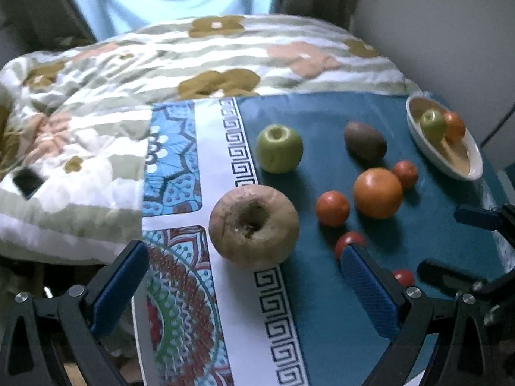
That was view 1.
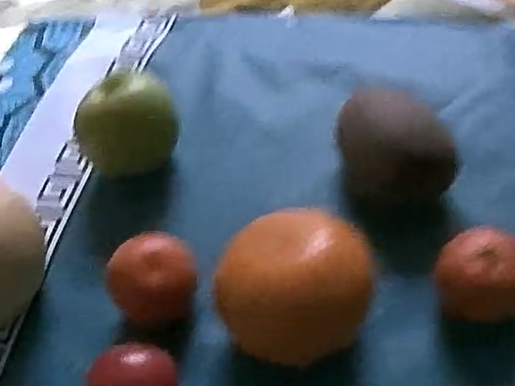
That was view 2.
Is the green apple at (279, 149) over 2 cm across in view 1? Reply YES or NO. YES
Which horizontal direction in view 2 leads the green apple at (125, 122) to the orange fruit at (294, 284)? right
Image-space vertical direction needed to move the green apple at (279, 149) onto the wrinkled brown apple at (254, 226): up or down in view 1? down
